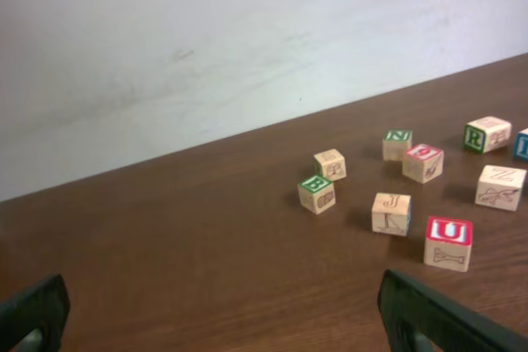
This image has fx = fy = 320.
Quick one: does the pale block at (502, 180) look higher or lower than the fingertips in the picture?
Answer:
Higher
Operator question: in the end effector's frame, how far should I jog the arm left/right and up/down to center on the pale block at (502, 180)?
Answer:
25.8cm right, 5.9cm down
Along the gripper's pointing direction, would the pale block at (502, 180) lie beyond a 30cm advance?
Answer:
Nope
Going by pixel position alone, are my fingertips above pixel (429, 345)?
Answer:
Yep
